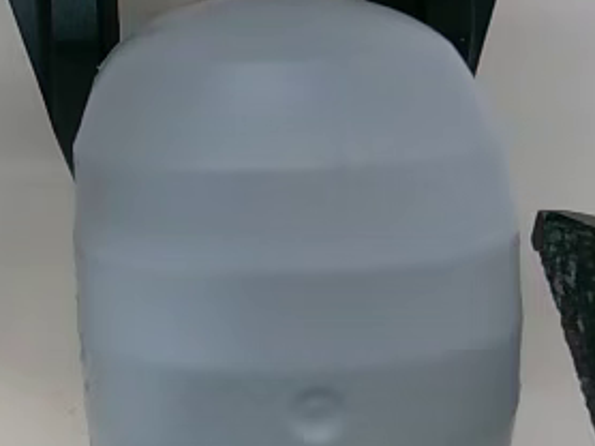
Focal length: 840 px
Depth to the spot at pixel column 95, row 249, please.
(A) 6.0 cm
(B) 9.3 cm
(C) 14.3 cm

B

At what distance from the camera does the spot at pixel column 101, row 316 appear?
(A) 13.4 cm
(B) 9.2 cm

B

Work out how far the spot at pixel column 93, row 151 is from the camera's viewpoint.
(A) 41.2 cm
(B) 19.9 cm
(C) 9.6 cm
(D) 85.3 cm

C

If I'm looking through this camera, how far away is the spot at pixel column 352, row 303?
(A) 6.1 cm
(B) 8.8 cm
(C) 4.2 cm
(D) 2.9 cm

B

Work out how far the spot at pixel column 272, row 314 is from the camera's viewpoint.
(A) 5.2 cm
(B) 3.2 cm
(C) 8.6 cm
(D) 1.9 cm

C

